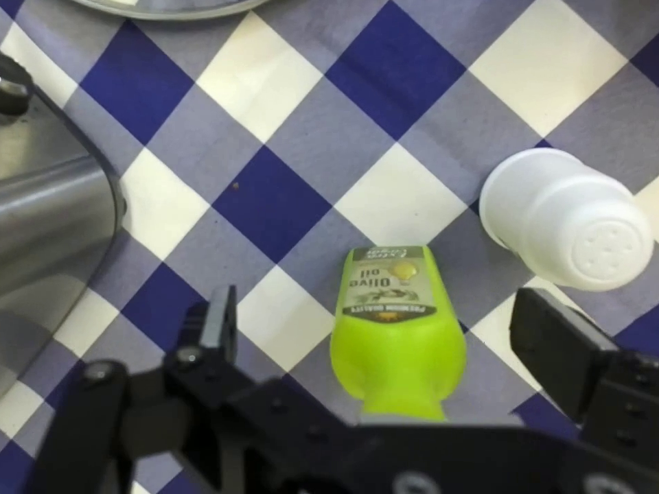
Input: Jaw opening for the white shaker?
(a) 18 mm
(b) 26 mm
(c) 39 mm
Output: c
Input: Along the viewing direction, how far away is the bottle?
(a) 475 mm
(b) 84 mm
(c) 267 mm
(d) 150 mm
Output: d
